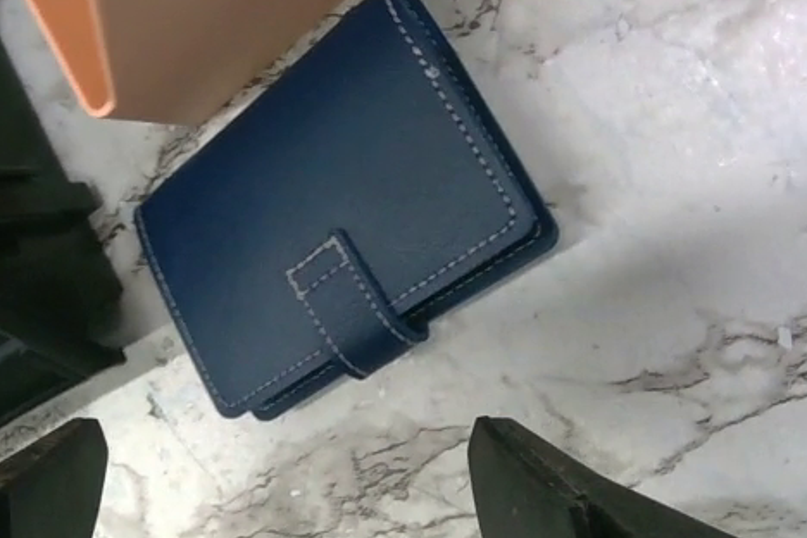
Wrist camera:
With respect to the gripper tips, the lateral displacement of the navy card holder at (345, 295) is 1.3 centimeters to the right.
The navy card holder at (345, 295) lies ahead of the gripper tips, along the gripper axis, by 4.7 centimeters.
